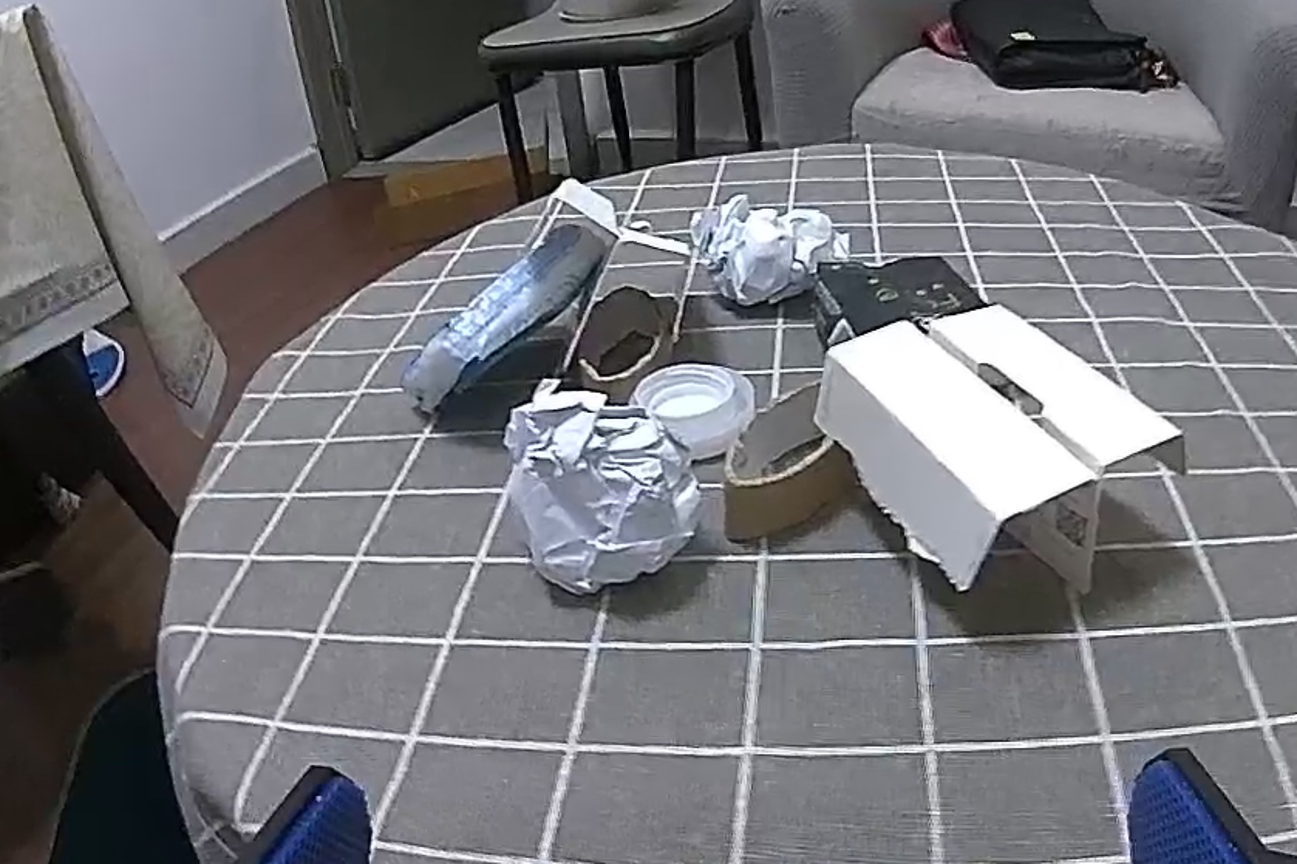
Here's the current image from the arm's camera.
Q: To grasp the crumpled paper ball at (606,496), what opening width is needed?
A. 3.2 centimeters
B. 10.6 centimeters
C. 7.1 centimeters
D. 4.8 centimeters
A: D
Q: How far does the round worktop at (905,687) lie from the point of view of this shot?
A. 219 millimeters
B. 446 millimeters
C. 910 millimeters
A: A
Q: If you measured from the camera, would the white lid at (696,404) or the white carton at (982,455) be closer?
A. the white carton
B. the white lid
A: A
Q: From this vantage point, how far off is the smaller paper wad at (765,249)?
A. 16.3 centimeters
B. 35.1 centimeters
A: B
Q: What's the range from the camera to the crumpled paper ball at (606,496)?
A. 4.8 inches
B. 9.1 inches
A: B
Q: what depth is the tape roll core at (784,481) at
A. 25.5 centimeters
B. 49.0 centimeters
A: A
